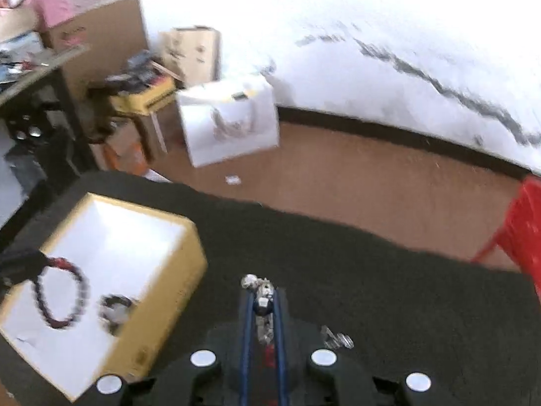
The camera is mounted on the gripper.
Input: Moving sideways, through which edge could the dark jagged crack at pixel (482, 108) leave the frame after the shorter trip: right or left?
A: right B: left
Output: A: right
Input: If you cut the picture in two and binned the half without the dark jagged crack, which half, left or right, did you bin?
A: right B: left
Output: B: left
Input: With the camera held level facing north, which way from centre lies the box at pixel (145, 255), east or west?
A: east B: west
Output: B: west
